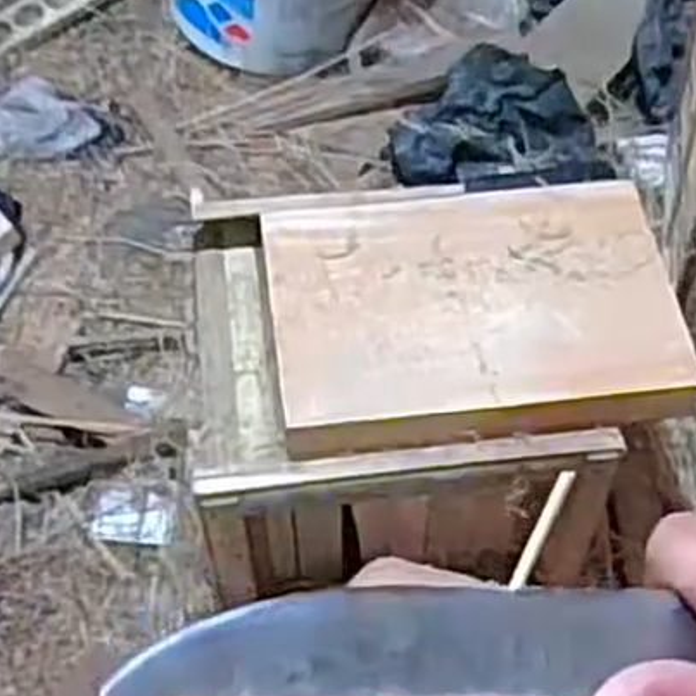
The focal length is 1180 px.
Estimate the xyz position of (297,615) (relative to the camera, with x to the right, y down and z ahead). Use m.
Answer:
(-0.008, 0.041, 0.184)

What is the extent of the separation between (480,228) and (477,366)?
0.111 m

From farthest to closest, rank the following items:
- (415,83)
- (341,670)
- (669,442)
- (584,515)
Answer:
(415,83) > (669,442) > (584,515) > (341,670)

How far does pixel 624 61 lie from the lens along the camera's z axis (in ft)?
4.286

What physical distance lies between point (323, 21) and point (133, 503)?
0.612 metres

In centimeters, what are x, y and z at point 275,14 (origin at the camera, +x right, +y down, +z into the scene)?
(-8.1, -37.4, 131.4)

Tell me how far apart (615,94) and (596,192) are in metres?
0.460

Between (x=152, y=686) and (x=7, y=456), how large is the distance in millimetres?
978

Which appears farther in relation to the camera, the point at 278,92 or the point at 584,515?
the point at 278,92

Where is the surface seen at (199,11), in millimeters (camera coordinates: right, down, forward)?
(-176, -401, 1398)

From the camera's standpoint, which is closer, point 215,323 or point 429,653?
point 429,653

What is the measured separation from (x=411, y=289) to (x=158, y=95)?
0.666 metres

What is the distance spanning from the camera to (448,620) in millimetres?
200

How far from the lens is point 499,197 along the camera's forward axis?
87.7 centimetres

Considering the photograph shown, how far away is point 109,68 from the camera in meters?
1.415

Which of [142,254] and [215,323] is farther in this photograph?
[142,254]

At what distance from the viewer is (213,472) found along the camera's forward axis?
31.46 inches

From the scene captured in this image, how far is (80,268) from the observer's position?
1198mm

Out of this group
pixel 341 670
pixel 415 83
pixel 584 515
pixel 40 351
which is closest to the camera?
pixel 341 670

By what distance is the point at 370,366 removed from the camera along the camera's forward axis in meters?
0.809

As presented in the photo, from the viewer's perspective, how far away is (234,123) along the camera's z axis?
1367mm

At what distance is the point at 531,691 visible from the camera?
20.1cm

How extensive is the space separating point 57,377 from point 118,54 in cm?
47.9
